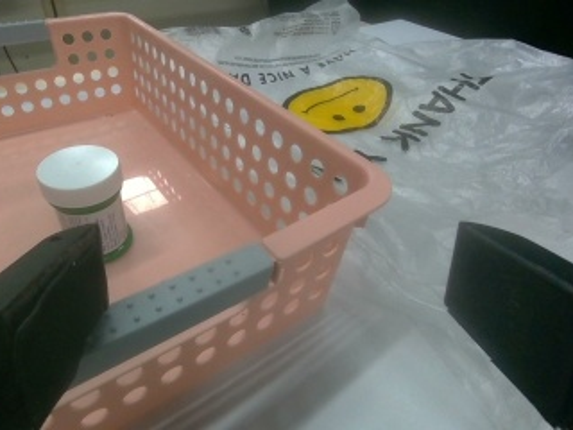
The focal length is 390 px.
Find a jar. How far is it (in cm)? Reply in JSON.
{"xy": [77, 174], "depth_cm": 19.3}
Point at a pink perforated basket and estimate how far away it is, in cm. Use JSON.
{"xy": [242, 178], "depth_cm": 23.8}
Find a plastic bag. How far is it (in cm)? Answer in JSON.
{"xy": [484, 115], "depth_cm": 37.3}
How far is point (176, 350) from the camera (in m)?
0.142
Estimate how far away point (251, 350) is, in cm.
18.2
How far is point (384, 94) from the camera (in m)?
0.397
